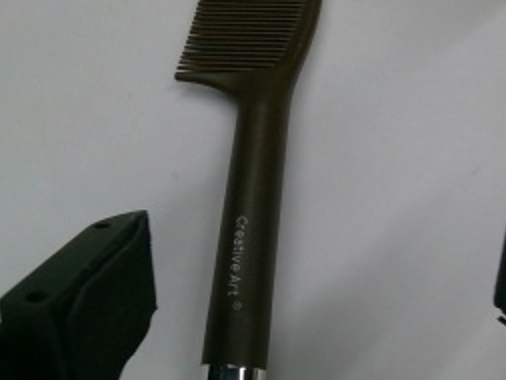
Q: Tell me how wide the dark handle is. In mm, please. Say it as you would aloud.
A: Seventeen millimetres.
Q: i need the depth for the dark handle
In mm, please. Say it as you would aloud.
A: One hundred twenty-seven millimetres.
